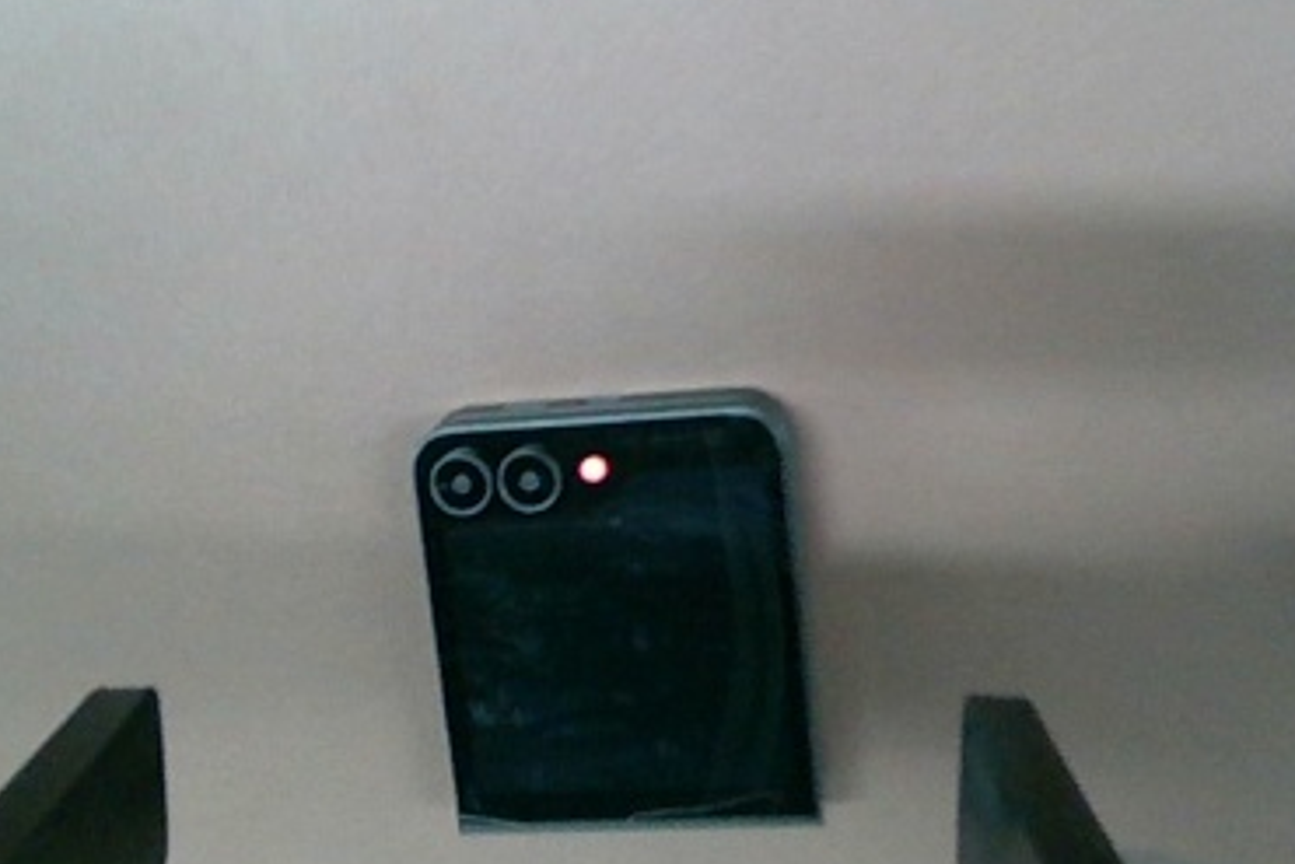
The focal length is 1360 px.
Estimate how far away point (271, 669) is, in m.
0.281
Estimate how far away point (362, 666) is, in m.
0.278
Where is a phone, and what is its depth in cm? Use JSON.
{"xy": [603, 536], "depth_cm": 25.2}
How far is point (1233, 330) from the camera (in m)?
0.244
